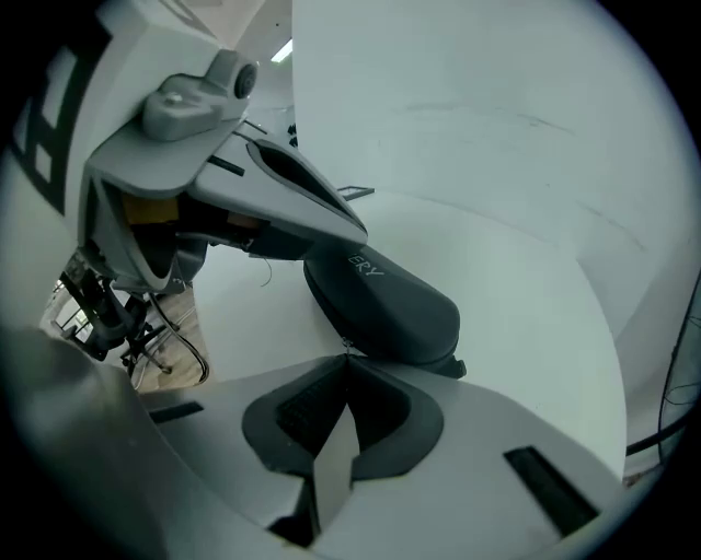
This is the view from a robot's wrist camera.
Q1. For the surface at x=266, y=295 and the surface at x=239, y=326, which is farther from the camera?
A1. the surface at x=266, y=295

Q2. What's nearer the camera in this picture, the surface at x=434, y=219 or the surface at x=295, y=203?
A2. the surface at x=295, y=203

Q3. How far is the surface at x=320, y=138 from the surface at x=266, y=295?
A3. 817mm

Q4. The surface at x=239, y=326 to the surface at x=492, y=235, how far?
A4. 457mm

